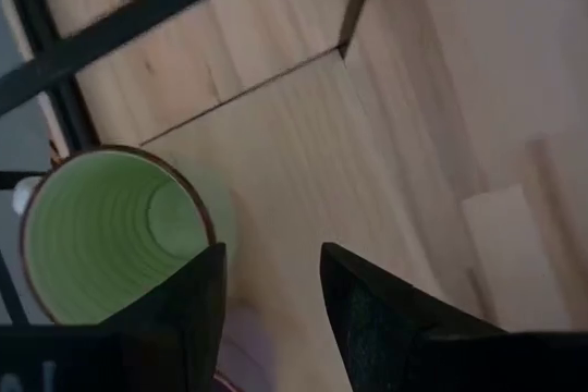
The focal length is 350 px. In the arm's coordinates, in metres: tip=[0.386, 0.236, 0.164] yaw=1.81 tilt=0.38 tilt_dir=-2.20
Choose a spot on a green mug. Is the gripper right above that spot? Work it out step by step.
Green mug: at (113, 234)
Going straight down, the gripper lands at: (312, 216)
Error right in the picture ≈ -0.109 m
Error up in the picture ≈ -0.006 m
Picture right, in the arm's axes = (cos(yaw), sin(yaw)) = (cos(1.81), sin(1.81)) = (-0.237, 0.972)
Picture up, in the arm's axes = (-sin(yaw), cos(yaw)) = (-0.972, -0.237)
Move = error right × picture right + error up × picture up = -0.109 × (-0.237, 0.972) + (-0.006) × (-0.972, -0.237) = (0.032, -0.105) m
Target = tip + move = (0.386, 0.236) + (0.032, -0.105) = (0.418, 0.131) m
Length of the move = √(0.032² + (-0.105)²) = 0.110 m
Lined up (within 0.02 m)? 0.110 ≥ 0.02, so no
